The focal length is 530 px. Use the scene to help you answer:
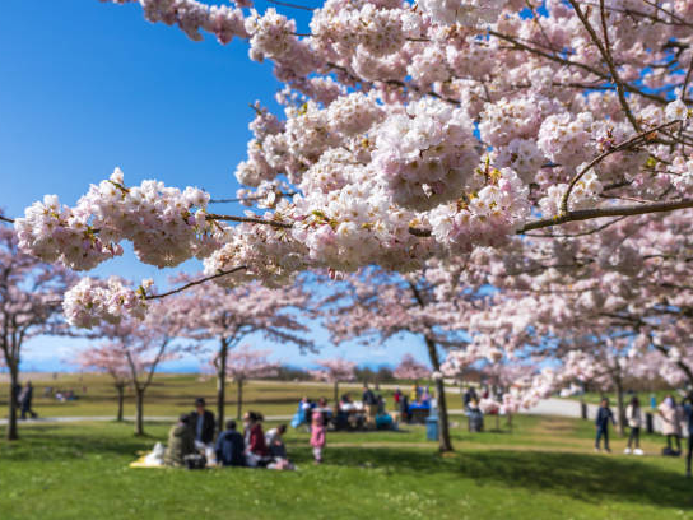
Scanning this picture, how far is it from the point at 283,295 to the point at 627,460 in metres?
12.2

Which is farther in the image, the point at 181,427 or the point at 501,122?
the point at 181,427

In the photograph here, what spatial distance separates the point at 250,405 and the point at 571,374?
1199 inches

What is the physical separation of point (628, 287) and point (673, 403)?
12489 mm

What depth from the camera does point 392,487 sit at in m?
11.2

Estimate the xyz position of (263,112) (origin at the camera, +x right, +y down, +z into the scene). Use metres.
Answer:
(-0.93, -1.64, 5.92)

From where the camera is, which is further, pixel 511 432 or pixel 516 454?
pixel 511 432

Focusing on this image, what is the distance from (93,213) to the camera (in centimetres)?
251

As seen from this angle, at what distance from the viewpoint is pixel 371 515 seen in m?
9.12

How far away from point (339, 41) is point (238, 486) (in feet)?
28.7

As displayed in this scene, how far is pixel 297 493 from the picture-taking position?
1027cm

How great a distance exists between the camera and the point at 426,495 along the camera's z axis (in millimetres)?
10735

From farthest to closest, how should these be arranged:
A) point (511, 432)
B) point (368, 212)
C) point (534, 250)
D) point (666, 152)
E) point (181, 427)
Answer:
1. point (511, 432)
2. point (181, 427)
3. point (534, 250)
4. point (666, 152)
5. point (368, 212)

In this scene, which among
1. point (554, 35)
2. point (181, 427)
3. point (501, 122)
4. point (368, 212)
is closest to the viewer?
point (368, 212)

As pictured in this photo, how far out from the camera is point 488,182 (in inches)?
93.2

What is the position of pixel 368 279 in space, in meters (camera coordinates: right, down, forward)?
(0.81, 0.73, 19.71)

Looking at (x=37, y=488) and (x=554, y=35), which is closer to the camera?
(x=554, y=35)

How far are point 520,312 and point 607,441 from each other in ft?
31.3

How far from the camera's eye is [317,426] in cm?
1387

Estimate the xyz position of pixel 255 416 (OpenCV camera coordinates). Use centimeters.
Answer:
(-221, 377, 1287)

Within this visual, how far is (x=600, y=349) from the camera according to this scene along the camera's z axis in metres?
16.0

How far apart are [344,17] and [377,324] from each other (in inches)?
573

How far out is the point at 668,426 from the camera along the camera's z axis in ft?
58.5
